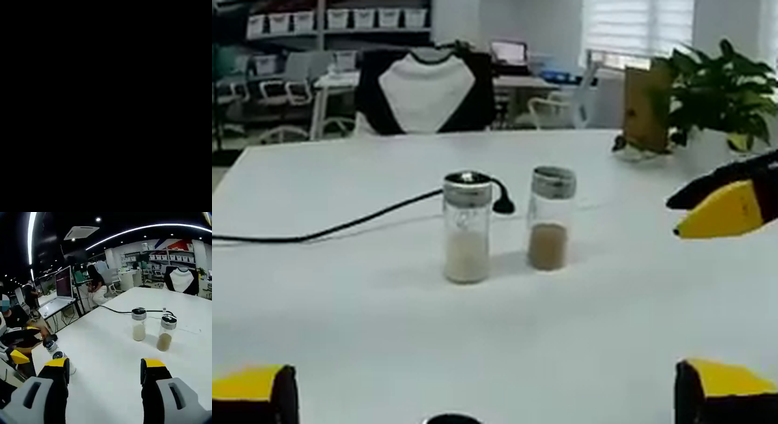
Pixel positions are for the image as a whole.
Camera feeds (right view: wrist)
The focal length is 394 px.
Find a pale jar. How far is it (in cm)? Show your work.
Pixel: (466, 228)
Edge pixels: (443, 226), (490, 229)
Size in the image = √((490 - 443)² + (229 - 226)²) = 47 px
Real size ≈ 5.2 cm
Depth = focal length · real size / size in the image = 394 · 5.2 / 47 = 43.6 cm
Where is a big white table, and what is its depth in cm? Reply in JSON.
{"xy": [627, 314], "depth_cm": 40.7}
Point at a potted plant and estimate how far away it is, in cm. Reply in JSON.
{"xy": [720, 100], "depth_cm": 85.0}
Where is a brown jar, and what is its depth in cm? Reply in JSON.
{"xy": [552, 219], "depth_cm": 47.2}
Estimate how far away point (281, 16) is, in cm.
399.6
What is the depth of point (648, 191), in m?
0.80
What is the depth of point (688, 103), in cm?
90.5
